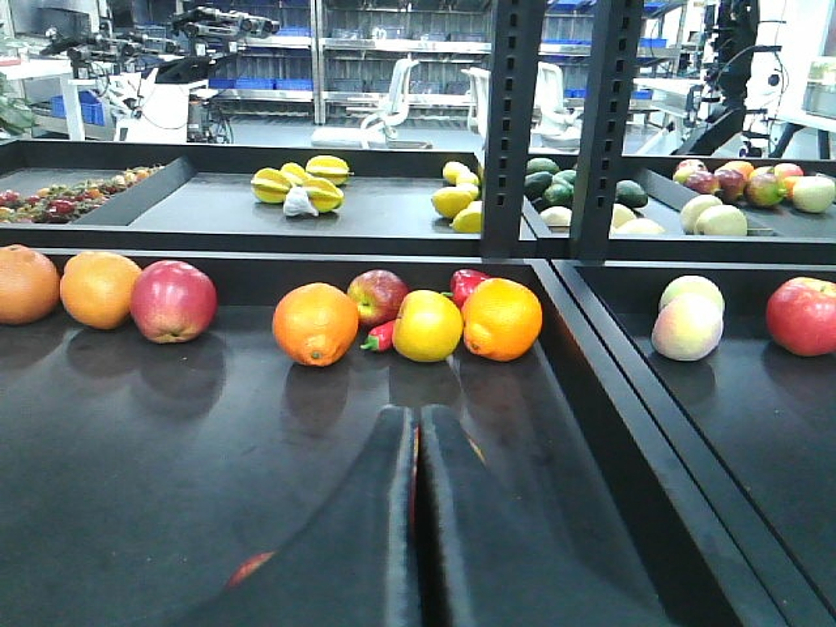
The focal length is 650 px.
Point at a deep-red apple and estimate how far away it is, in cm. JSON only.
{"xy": [802, 306], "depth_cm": 76.5}
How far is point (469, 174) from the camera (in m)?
1.456
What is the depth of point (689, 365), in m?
0.757
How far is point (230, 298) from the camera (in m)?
0.881
